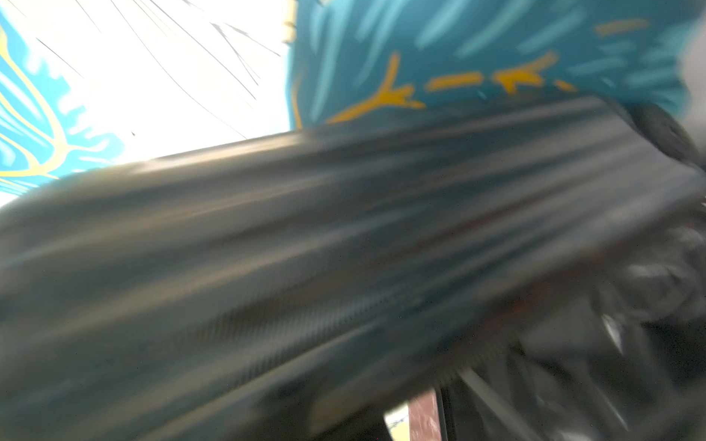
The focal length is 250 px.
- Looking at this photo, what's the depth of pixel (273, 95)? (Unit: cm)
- Approximately 20.7 centimetres.
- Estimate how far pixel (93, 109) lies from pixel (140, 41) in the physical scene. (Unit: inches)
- 4.3 inches
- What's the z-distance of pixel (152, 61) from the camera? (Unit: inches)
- Looks like 7.2 inches.
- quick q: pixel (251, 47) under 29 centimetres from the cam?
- Yes
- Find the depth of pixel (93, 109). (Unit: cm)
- It's about 22.5 centimetres away.
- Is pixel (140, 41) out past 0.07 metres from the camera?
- Yes
